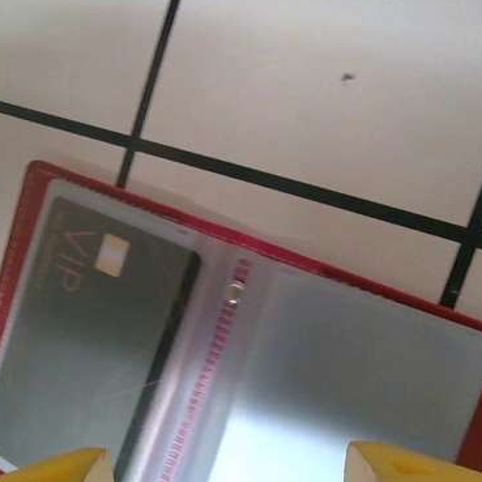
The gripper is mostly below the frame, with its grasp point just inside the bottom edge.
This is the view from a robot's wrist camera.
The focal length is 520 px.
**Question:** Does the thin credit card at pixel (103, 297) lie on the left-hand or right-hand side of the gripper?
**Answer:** Left.

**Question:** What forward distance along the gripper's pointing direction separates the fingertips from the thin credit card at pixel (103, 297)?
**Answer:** 6.5 cm.

